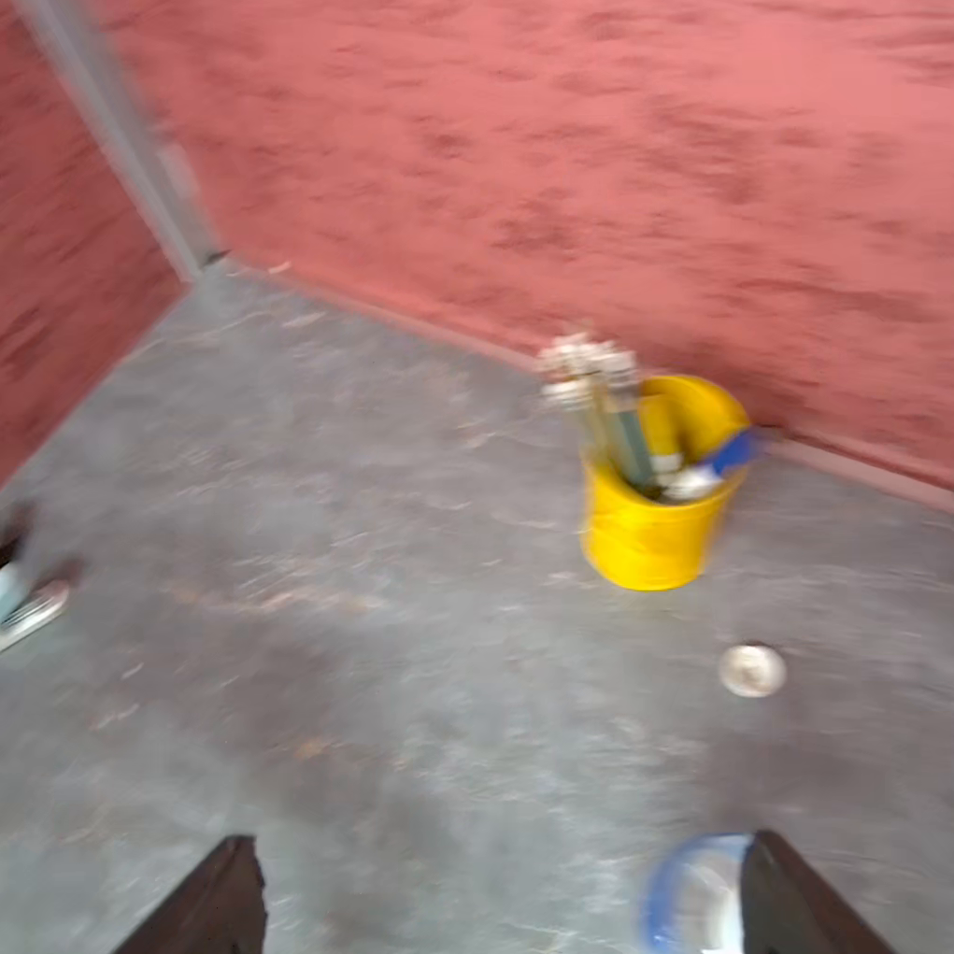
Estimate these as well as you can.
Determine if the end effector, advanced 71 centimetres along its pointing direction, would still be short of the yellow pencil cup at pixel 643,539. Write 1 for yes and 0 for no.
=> 0
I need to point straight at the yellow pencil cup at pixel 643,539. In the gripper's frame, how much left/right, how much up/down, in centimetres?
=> 9.3 centimetres right, 10.4 centimetres down
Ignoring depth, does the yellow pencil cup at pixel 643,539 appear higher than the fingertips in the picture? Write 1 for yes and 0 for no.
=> 1
